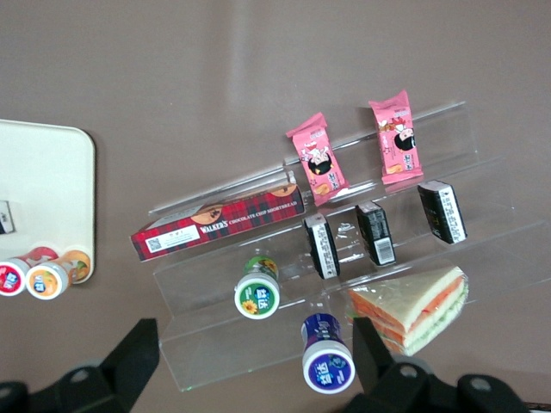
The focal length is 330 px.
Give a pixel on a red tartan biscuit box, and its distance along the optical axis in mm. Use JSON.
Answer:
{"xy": [217, 225], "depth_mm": 447}

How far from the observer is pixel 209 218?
445mm

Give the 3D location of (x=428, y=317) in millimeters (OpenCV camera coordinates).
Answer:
(155, 115, 344)

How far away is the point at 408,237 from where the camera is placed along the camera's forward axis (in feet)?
1.830

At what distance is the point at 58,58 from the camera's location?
51.5 cm

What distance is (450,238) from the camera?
16.29 inches

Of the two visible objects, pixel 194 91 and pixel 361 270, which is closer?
pixel 194 91

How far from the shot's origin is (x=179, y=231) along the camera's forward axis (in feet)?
1.481

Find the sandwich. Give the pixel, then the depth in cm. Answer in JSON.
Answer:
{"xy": [413, 306], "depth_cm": 33.0}

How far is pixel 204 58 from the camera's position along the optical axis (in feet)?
1.682

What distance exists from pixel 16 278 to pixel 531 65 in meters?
0.849

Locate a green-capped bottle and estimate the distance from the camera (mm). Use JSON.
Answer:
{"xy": [256, 293], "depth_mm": 404}

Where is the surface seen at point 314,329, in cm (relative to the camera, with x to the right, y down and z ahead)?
(4.2, 14.7, 39.7)

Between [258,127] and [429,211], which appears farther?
[258,127]

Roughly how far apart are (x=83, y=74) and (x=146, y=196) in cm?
21.4

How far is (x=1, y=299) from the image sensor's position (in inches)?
23.24

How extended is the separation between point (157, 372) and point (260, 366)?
0.944 feet

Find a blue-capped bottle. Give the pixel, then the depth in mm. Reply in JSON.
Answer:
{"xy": [326, 356], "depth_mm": 345}

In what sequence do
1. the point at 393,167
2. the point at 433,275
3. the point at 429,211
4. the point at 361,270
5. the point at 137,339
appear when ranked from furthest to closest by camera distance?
the point at 361,270 → the point at 393,167 → the point at 429,211 → the point at 433,275 → the point at 137,339

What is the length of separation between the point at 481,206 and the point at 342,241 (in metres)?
0.240

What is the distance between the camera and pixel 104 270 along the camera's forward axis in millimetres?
578
